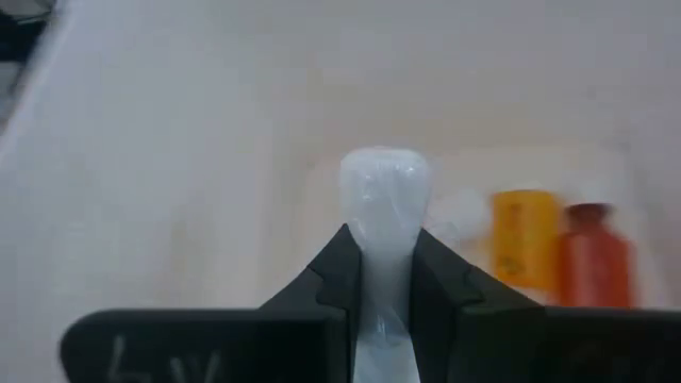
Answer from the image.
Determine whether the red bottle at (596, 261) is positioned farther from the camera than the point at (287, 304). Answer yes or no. Yes
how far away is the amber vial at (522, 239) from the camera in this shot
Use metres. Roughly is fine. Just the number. 0.24
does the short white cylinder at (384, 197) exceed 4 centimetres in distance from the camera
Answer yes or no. Yes
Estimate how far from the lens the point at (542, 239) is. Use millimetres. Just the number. 235
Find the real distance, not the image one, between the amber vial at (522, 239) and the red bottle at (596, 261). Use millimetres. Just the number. 42
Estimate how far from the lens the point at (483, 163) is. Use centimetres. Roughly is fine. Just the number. 29
